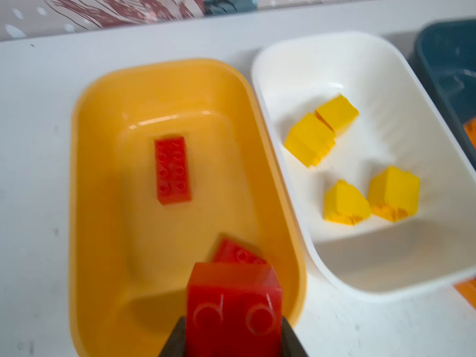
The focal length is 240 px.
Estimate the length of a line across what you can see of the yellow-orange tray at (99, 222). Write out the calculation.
Real span: about 16.4 cm
Edge pixels: (70, 247), (283, 180)
Apparent span = sqrt((283 - 70)^2 + (247 - 180)^2) = 223 px
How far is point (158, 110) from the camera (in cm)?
26.7
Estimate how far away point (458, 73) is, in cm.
31.8
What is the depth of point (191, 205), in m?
0.246
